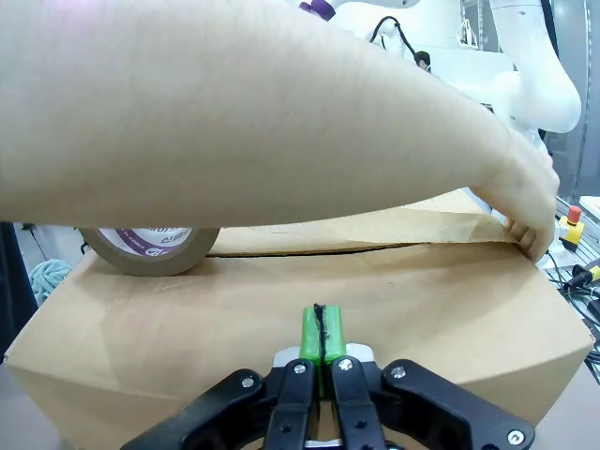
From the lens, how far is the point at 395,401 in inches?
3.87

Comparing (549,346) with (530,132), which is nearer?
(549,346)

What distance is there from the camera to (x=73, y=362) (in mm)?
141

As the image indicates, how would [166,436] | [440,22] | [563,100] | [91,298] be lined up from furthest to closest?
[440,22], [563,100], [91,298], [166,436]

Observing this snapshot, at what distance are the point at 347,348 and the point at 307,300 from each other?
0.208 feet

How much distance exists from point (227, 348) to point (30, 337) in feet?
0.423

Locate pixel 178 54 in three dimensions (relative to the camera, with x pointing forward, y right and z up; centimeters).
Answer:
(8.9, -3.6, 5.3)

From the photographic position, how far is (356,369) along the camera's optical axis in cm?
10.8

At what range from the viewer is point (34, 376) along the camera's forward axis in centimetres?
13.8

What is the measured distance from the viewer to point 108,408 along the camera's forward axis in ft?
0.449

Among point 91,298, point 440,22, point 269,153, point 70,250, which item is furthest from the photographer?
point 440,22

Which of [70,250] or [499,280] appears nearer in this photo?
[499,280]

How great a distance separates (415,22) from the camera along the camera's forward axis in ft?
13.362

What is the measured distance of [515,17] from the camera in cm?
39.9

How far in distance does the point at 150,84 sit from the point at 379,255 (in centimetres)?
18.5

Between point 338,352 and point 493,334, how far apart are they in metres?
0.091

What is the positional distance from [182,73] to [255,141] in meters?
0.032

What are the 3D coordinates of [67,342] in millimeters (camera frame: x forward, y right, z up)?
(153, -130, -63)

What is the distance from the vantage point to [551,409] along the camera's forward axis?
0.636ft

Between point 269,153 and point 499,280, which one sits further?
point 499,280

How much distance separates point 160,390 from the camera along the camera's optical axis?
0.133m

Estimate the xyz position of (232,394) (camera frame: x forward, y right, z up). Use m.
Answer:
(0.099, -0.021, -0.052)

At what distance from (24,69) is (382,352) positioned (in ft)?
0.590
